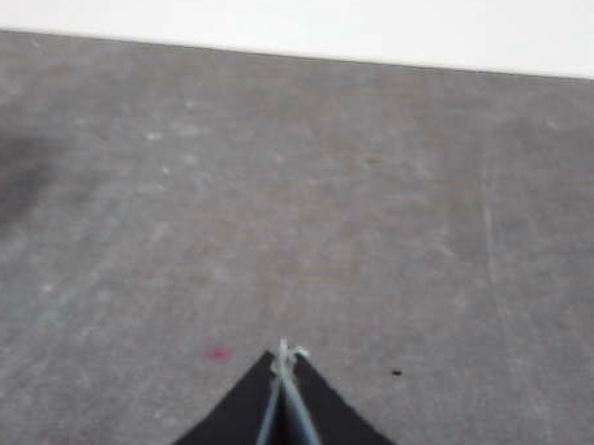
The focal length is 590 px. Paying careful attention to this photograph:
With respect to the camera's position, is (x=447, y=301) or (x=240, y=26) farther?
(x=240, y=26)

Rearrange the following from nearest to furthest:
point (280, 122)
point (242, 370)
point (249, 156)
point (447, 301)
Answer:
1. point (242, 370)
2. point (447, 301)
3. point (249, 156)
4. point (280, 122)

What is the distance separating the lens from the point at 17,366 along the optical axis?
0.269 meters

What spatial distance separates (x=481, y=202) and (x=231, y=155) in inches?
7.73

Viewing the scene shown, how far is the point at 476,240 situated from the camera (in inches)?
15.57

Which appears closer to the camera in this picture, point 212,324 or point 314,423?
point 314,423

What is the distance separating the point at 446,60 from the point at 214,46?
282 mm

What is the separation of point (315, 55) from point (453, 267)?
438 mm

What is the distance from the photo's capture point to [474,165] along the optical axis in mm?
492

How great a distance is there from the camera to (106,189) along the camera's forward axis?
0.412 meters

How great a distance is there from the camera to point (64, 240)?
0.357 meters

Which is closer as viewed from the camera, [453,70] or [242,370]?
[242,370]

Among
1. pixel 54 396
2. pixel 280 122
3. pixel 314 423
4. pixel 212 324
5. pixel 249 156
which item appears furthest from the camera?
pixel 280 122

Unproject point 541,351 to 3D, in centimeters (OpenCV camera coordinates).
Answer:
(12.7, 6.8, 30.6)

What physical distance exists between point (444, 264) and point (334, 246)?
7.0 cm

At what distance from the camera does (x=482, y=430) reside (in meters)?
0.260

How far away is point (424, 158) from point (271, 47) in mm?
310

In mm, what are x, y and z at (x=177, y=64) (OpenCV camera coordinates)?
(-131, -174, 655)

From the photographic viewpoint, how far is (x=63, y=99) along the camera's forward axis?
54.4 cm

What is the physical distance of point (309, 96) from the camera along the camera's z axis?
0.602 metres

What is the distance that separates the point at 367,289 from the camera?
0.340 m

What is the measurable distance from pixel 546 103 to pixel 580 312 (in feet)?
1.200

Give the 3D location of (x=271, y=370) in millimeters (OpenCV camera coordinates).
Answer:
(-5, 29, 114)
